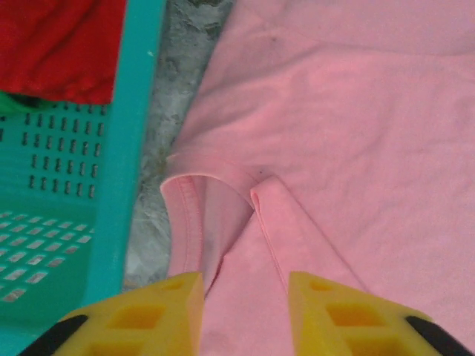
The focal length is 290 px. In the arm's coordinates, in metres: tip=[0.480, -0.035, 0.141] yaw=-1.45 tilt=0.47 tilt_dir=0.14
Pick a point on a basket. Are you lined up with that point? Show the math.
Basket: pixel (70, 156)
Spot straight below the gripper: (246, 231)
Gap right in the picture ≈ -0.127 m
Gap up in the picture ≈ 0.055 m
Picture right, in the arm's axes = (cos(yaw), sin(yaw)) = (cos(-1.45), sin(-1.45)) = (0.121, -0.993)
Picture up, in the arm's axes = (-sin(yaw), cos(yaw)) = (0.993, 0.121)
Move = gap right × picture right + gap up × picture up = -0.127 × (0.121, -0.993) + 0.055 × (0.993, 0.121) = (0.039, 0.133) m
Goal = tip + move = (0.480, -0.035) + (0.039, 0.133) = (0.519, 0.098) m
Length of the move = √(0.039² + 0.133²) = 0.139 m
Lined up (within 0.02 m)? 0.139 ≥ 0.02, so no
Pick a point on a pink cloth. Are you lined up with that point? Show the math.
Pink cloth: pixel (322, 159)
Spot straight below the gripper: (246, 231)
Gap right in the picture ≈ 0.056 m
Gap up in the picture ≈ 0.052 m
Picture right, in the arm's axes = (cos(yaw), sin(yaw)) = (cos(-1.45), sin(-1.45)) = (0.121, -0.993)
Picture up, in the arm's axes = (-sin(yaw), cos(yaw)) = (0.993, 0.121)
Move = gap right × picture right + gap up × picture up = 0.056 × (0.121, -0.993) + 0.052 × (0.993, 0.121) = (0.058, -0.049) m
Goal = tip + move = (0.480, -0.035) + (0.058, -0.049) = (0.538, -0.084) m
Length of the move = √(0.058² + (-0.049)²) = 0.076 m
Lined up (within 0.02 m)? 0.076 ≥ 0.02, so no
